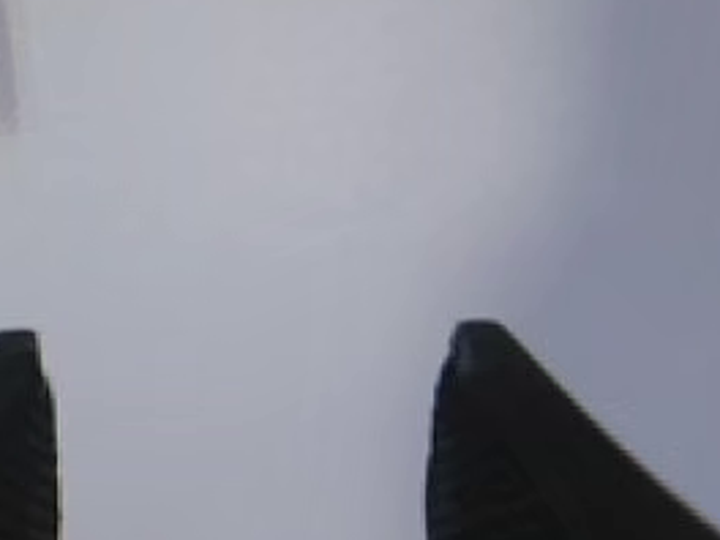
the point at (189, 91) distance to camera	246 mm.
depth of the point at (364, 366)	273 mm.
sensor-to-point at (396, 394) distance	276 mm.
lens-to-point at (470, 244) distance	260 mm.
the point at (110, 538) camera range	293 mm.
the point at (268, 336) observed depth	270 mm.
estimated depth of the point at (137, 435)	281 mm.
